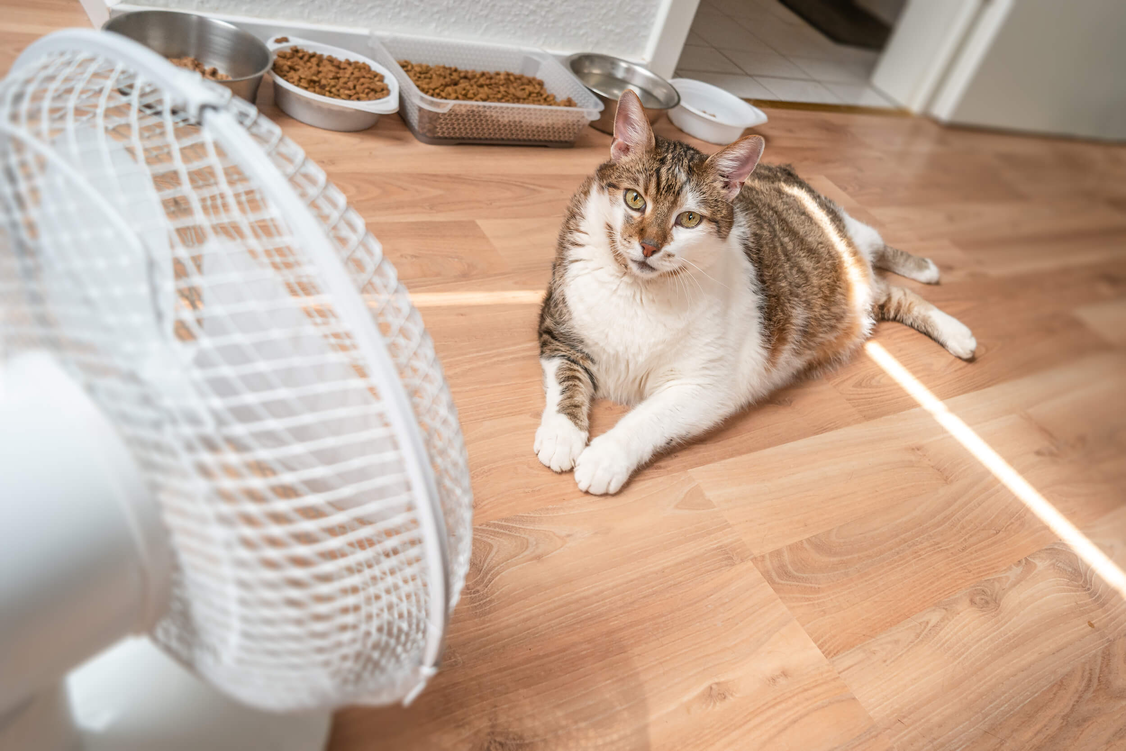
Query: Q: distance between the stainless steel food bowl @ column 201, row 44 and the clear plastic tray @ column 487, row 113?
Result: ~32.7 cm
Query: Compare the cat @ column 703, row 298 with the white bowl with food @ column 329, row 104: which one is closer to the camera?
Result: the cat
Query: Could you check which is nearer to the camera, the spot at pixel column 570, row 340 or the clear plastic tray?
Result: the spot at pixel column 570, row 340
Query: When you look at this photo, can you tell me which of the two, the spot at pixel column 479, row 118 or the spot at pixel column 502, row 581, is positioned farther away from the camera that took it?
Result: the spot at pixel column 479, row 118
Query: How far away does the stainless steel food bowl @ column 201, row 44 sit from the point where this was shot?
Result: ~93.0 cm
